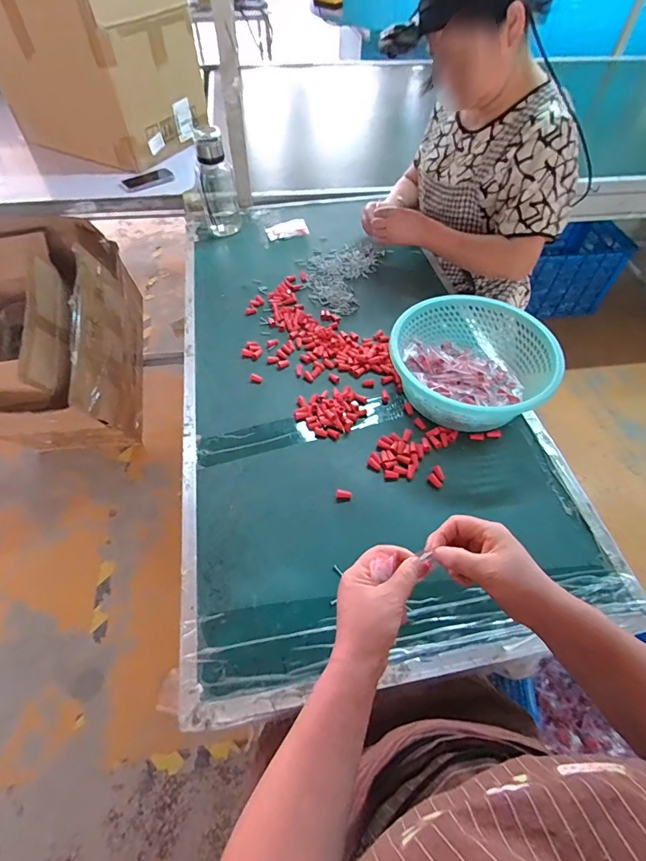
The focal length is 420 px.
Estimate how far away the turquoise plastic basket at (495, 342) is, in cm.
74.2
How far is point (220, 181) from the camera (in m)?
0.977
